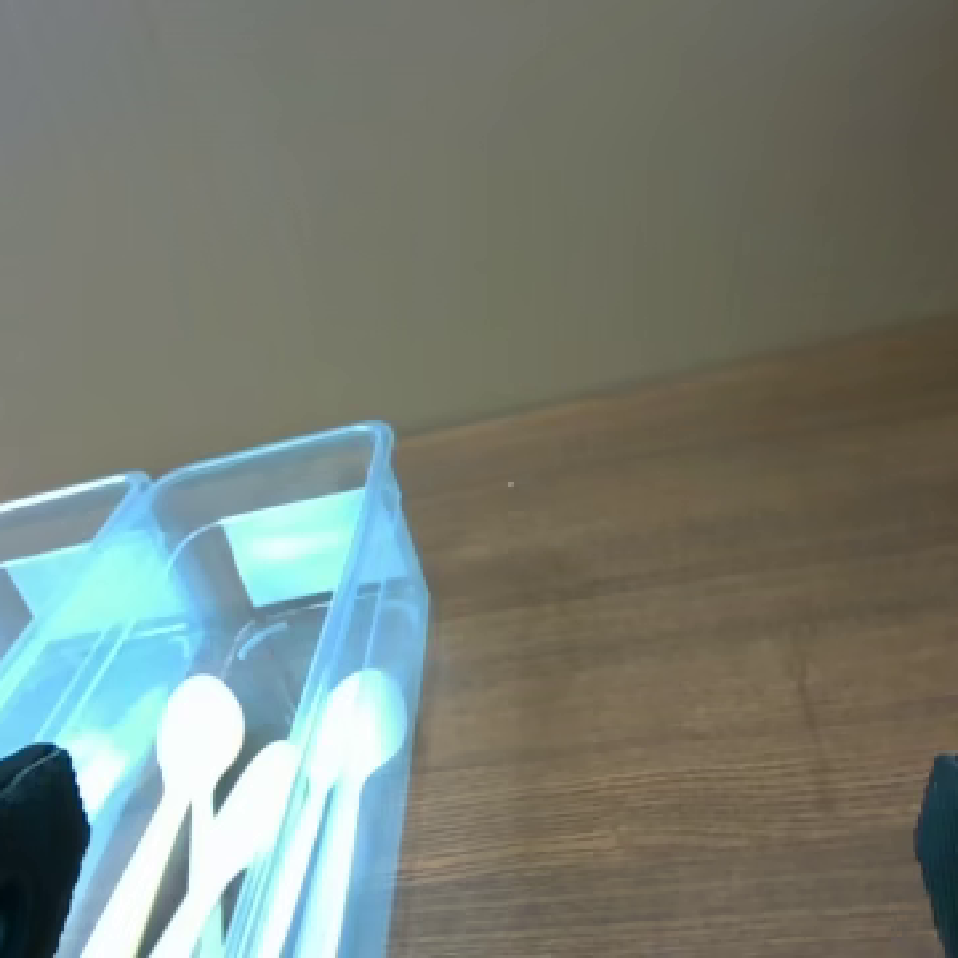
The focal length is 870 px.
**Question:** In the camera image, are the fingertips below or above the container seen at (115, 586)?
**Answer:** below

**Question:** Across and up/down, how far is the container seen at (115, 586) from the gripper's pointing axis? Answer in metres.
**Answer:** left: 0.196 m and down: 0.160 m

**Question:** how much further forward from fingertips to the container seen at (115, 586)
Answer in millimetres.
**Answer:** 298 mm

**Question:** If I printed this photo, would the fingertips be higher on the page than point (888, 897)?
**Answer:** yes

